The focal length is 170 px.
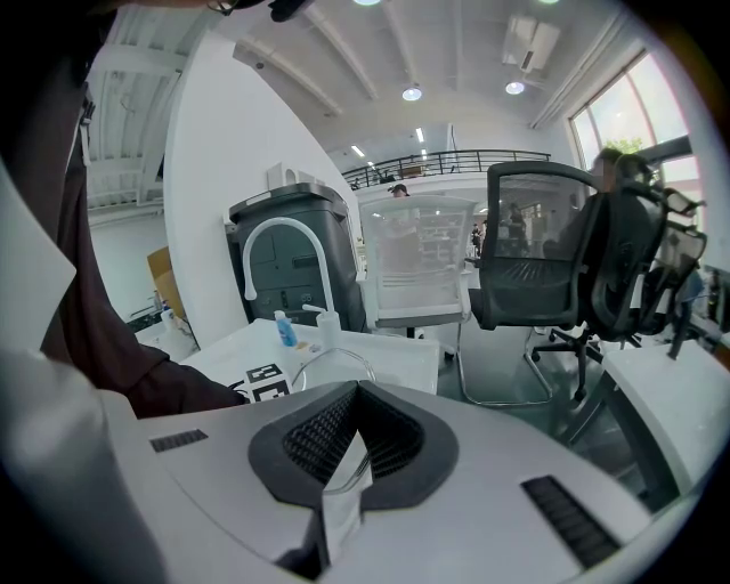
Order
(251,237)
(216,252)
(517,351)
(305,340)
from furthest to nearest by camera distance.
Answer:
(517,351) > (216,252) > (305,340) > (251,237)

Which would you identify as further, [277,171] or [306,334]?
[277,171]

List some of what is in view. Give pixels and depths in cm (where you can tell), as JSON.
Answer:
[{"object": "lid", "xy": [333, 368], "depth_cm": 41.6}, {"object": "black office chair", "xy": [548, 275]}]

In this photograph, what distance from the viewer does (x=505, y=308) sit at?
1.781ft

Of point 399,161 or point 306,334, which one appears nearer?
point 306,334

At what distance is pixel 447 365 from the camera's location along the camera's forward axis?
968 millimetres

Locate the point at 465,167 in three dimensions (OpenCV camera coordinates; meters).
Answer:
(3.274, -3.970, 4.117)

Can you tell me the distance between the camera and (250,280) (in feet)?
1.28

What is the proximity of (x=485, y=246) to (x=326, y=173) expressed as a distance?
3273 millimetres

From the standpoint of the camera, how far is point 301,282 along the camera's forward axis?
2.435 ft

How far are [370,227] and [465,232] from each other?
404 millimetres

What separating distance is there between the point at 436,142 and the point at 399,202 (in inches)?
243.72

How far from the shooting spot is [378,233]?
2.129ft

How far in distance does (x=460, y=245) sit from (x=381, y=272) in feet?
1.20

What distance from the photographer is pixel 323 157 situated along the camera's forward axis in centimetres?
271.9

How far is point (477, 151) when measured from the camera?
3.76 meters

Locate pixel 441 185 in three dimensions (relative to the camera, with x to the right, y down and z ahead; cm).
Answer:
(262.1, -352.4, 468.1)

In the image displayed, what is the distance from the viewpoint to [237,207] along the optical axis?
0.62 meters
